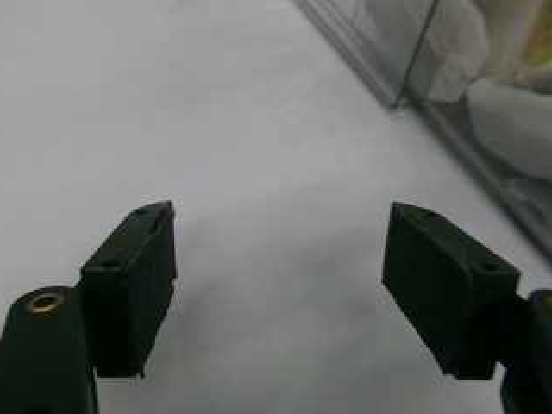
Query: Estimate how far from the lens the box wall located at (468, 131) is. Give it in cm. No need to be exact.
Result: 14
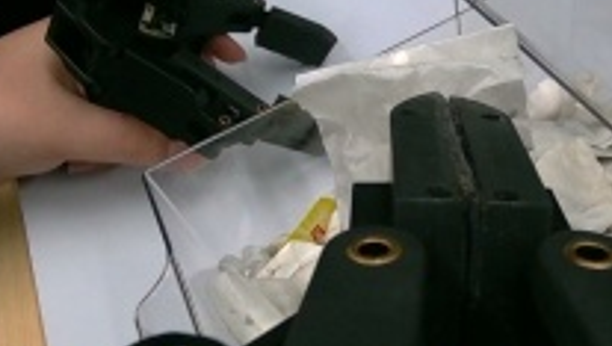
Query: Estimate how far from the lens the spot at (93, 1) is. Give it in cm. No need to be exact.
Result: 27
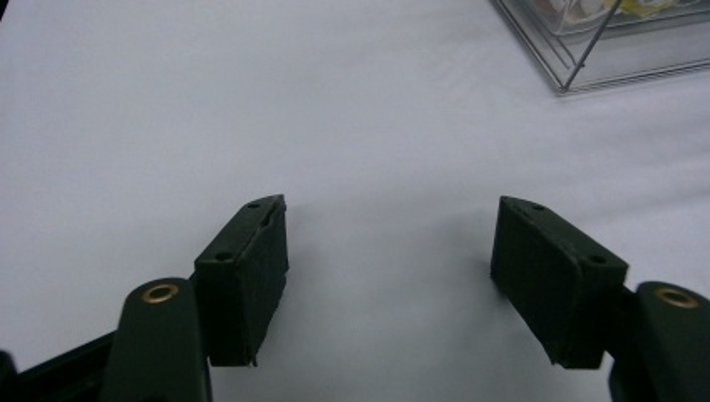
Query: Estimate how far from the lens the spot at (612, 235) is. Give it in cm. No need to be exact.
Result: 11
